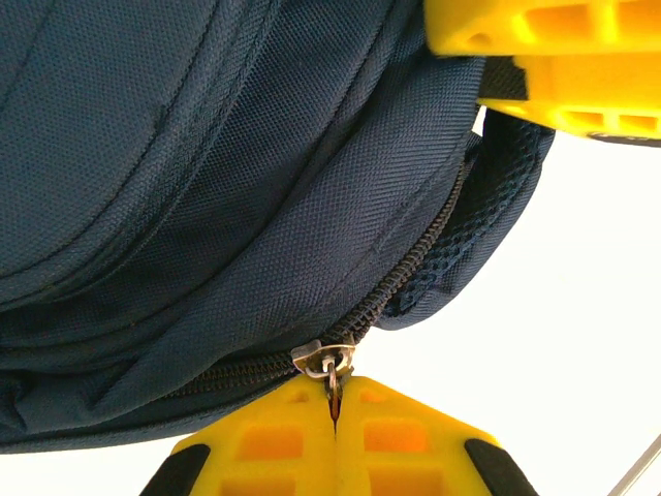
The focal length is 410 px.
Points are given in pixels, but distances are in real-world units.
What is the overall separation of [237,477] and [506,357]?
0.195 m

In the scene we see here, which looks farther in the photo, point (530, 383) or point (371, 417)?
point (530, 383)

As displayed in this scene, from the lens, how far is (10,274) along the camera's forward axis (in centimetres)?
7.4

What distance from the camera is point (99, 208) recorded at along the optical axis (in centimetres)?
7.3

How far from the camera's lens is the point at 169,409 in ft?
0.347

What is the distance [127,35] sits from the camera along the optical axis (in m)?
0.068

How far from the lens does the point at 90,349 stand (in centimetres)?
9.2

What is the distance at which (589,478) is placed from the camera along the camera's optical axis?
23.7 cm

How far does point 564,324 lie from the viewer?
0.232 metres

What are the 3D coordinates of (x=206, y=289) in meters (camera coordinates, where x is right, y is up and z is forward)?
(-0.028, -0.009, 0.090)

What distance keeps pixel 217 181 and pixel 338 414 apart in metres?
0.052

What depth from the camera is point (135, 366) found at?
9.2 cm

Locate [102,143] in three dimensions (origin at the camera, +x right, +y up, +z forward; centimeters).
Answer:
(-4.0, 1.8, 7.1)

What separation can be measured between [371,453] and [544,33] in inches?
2.86

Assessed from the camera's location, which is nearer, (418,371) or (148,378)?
(148,378)

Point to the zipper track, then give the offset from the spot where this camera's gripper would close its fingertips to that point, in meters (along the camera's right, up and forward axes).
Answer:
(413, 258), offset (0.020, 0.032, 0.012)

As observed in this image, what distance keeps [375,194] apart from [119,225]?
0.051 m
